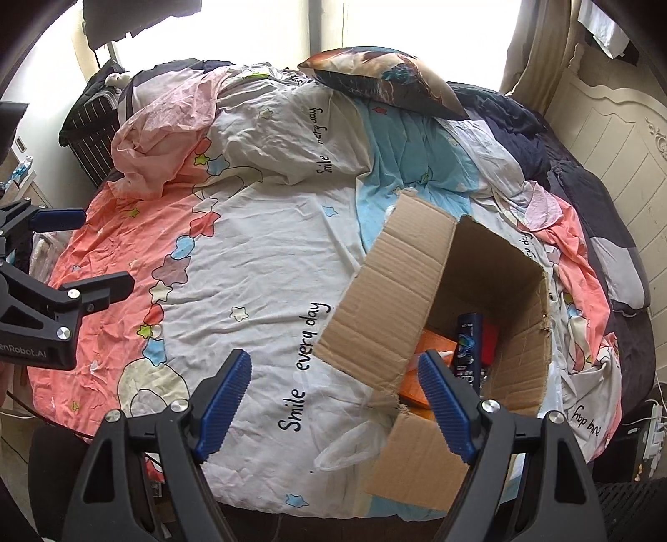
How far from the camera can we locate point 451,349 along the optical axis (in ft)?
1.069

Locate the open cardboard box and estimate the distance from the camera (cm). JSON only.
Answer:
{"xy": [479, 271], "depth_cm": 35.3}

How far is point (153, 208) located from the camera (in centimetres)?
51.1

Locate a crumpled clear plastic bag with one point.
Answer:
(354, 446)

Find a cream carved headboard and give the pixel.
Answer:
(616, 138)

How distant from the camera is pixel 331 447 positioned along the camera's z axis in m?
0.265

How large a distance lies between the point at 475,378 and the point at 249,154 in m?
0.589

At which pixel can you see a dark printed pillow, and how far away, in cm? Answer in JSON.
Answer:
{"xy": [387, 81], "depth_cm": 42.6}

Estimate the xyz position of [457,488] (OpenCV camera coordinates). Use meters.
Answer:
(0.109, 0.180, 0.153)

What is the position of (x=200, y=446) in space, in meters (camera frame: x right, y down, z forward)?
(-0.042, 0.051, 0.061)

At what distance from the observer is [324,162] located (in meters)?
0.496

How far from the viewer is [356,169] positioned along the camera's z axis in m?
0.522

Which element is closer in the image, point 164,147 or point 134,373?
point 134,373

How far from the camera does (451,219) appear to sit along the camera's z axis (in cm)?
29.6

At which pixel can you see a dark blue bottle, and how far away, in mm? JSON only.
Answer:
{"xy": [470, 341], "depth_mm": 314}

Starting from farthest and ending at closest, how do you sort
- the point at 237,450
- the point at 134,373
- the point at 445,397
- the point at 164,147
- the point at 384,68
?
the point at 164,147, the point at 384,68, the point at 134,373, the point at 237,450, the point at 445,397

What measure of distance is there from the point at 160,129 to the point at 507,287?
2.525ft

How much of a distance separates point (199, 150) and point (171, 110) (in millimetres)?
134

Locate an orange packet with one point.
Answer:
[433, 346]

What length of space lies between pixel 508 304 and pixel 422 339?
0.175 metres

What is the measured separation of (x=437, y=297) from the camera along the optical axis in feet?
1.347

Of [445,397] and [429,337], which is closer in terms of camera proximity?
[445,397]

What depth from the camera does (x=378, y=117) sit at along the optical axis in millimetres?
501
